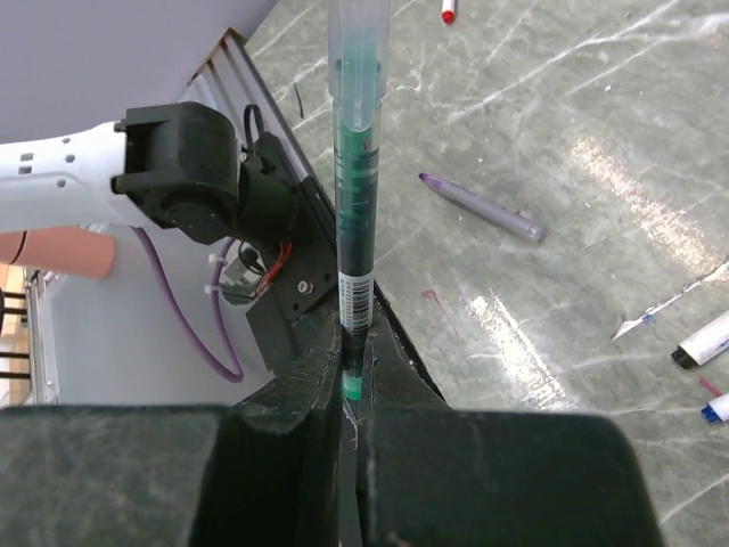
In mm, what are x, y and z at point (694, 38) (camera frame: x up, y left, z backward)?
(136, -187, -258)

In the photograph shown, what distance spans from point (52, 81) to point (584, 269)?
59.7 centimetres

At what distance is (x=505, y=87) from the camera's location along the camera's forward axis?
32.3 cm

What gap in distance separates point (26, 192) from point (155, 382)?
266 mm

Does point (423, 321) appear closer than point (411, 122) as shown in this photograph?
Yes

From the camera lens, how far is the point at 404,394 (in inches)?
3.21

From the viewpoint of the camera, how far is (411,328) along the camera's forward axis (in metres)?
0.327

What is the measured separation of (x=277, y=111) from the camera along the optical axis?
47.4 centimetres

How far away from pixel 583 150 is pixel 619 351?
0.125 m

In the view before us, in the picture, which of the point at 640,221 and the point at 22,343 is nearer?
the point at 640,221

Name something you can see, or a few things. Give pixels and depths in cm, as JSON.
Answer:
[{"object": "dark green pen", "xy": [355, 171], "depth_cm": 9.7}]

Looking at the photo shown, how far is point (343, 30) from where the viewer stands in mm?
79

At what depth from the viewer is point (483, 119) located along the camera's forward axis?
0.328 metres

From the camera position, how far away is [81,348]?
0.612 metres

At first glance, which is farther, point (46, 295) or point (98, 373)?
point (46, 295)

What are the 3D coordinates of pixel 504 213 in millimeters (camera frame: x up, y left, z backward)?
(38, -86, -293)

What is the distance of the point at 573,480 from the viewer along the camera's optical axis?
0.030 m

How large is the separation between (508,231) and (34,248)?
1.813ft
